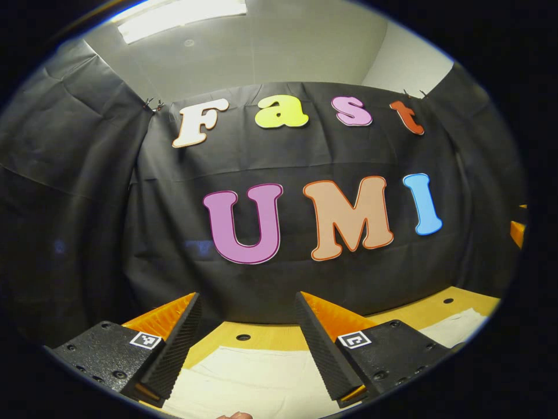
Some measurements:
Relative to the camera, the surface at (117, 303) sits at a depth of fifty-three centimetres.
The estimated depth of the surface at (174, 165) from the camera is seventy-four centimetres.
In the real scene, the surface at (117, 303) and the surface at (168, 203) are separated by sixty-five centimetres, point to point.
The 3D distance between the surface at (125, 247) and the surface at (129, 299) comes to thirty-three centimetres.
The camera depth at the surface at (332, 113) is seventy-four centimetres.
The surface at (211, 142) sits seventy-three centimetres from the camera.
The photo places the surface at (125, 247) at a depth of sixty-seven centimetres.
